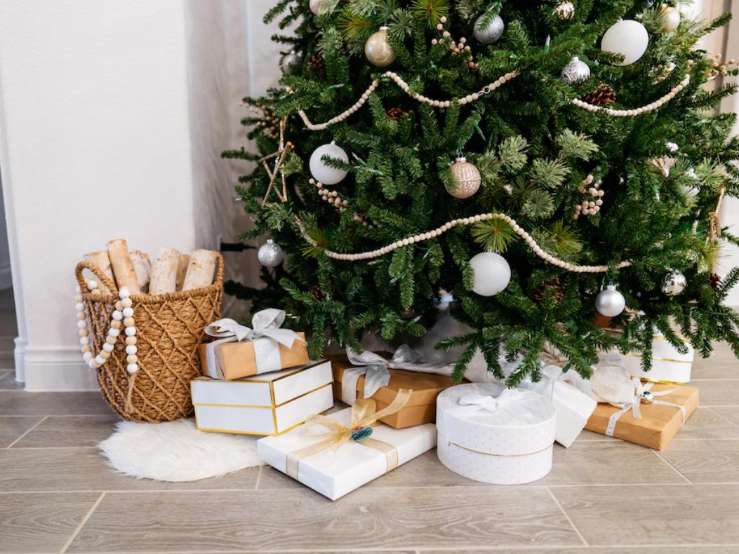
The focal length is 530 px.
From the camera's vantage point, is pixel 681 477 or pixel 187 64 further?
pixel 187 64

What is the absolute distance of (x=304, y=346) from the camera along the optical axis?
121cm

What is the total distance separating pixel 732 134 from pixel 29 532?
9.66 feet

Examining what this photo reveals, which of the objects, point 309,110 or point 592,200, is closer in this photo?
point 592,200

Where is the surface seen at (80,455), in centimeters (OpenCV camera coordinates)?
(-61, 38, 110)

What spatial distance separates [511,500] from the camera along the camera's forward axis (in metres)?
0.94

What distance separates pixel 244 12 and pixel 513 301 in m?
1.51

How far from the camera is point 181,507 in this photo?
2.99 feet

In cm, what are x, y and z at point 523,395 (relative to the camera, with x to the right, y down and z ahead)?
(32, 24, 109)

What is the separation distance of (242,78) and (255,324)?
1.15 meters

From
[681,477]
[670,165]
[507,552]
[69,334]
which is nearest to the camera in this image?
[507,552]

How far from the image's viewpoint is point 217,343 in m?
1.16

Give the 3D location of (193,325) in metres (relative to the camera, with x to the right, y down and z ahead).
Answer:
(-0.41, 0.11, 1.21)

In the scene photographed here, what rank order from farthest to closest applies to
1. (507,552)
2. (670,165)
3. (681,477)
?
1. (670,165)
2. (681,477)
3. (507,552)

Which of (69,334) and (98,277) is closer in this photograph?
(98,277)

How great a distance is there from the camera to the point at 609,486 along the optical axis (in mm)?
977

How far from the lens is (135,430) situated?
118cm

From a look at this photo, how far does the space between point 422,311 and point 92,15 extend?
3.75ft

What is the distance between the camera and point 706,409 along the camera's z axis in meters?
1.33

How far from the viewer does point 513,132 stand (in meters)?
1.10

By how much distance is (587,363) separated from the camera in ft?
3.34

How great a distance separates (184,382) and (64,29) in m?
0.97

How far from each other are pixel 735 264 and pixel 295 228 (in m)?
2.41
